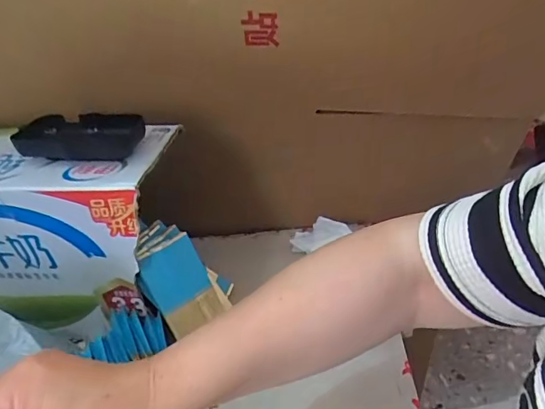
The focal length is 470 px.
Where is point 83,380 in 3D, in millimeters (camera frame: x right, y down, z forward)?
(-101, 94, 254)

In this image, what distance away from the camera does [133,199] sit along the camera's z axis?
37.5 cm

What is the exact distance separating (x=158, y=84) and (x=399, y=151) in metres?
0.277

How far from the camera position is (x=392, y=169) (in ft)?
1.828

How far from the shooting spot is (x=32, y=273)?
463 mm

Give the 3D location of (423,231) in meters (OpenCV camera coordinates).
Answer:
(0.099, 0.018, 0.308)

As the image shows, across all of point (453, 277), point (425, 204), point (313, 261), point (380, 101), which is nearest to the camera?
point (453, 277)

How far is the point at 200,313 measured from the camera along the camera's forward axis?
1.513ft

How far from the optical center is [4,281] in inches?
18.67

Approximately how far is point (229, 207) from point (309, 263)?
12.37 inches

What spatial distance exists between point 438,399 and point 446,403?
2.1 cm

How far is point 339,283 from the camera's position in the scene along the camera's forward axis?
29.9 centimetres

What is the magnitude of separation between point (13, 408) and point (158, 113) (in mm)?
369

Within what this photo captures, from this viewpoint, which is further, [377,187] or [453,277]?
[377,187]

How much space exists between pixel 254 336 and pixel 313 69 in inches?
10.53

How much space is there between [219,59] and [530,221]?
1.002 feet

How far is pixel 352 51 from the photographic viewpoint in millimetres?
395

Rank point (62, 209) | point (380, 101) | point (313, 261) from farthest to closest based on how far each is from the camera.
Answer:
point (380, 101)
point (62, 209)
point (313, 261)

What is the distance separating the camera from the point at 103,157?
1.360ft

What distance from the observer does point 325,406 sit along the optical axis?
0.417 meters

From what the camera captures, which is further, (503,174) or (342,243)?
(503,174)

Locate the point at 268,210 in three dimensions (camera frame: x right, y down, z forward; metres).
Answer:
(-0.006, 0.008, 0.621)

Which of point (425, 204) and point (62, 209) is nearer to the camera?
point (62, 209)
